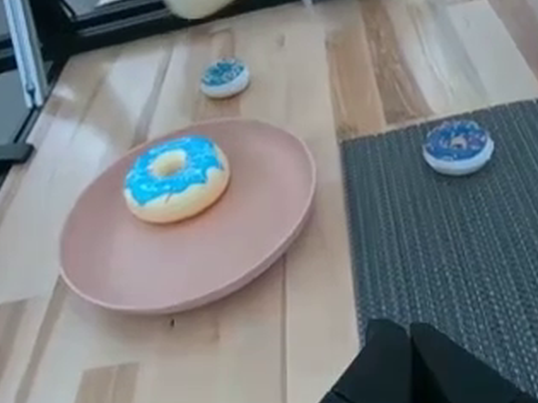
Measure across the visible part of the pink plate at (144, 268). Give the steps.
True size: about 19.0 cm
Opposite edges: (65, 280), (311, 157)
Size in the image = sqrt((311 - 65)^2 + (280 - 157)^2) = 275 px
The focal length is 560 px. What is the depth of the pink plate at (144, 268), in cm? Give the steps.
Distance from the camera = focal length * true size / size in the image = 560 * 19.0 / 275 = 38.7 cm
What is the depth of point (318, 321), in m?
0.338
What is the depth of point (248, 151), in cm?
45.4
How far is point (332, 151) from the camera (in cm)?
45.0
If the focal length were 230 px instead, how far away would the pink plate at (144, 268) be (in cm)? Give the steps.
Distance from the camera = focal length * true size / size in the image = 230 * 19.0 / 275 = 15.9 cm
